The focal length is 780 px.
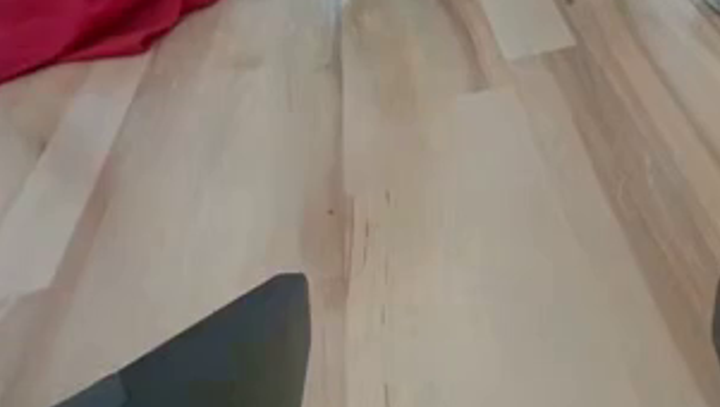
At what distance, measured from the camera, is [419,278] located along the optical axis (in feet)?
1.000

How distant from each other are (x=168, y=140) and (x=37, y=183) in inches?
2.98

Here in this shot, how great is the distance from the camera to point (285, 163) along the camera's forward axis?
0.399 metres

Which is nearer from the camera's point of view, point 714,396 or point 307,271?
point 714,396

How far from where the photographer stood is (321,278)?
32.1cm

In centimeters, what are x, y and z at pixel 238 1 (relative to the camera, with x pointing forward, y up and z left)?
(60.5, 15.6, 9.2)

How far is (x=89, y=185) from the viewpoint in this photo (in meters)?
0.436

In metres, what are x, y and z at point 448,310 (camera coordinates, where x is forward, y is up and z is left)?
(0.287, -0.039, -0.034)

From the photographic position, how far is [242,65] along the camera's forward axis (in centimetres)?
50.6

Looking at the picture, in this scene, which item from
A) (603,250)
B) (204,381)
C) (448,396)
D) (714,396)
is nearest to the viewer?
(204,381)

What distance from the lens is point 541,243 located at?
0.986ft

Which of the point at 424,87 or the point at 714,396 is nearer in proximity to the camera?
the point at 714,396

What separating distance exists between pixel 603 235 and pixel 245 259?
15.3 cm

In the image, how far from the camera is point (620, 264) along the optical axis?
279 mm

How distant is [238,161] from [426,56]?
12.6 cm

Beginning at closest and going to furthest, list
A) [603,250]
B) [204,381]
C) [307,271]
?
1. [204,381]
2. [603,250]
3. [307,271]

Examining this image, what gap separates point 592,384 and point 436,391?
5.1 cm

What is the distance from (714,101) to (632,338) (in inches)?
5.76

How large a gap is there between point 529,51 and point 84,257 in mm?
251

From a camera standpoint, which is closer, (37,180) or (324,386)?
(324,386)

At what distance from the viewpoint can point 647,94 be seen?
360 millimetres

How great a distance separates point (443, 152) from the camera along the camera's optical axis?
0.369 m

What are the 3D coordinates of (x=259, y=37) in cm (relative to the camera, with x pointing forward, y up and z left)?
(53.9, 11.4, 6.7)
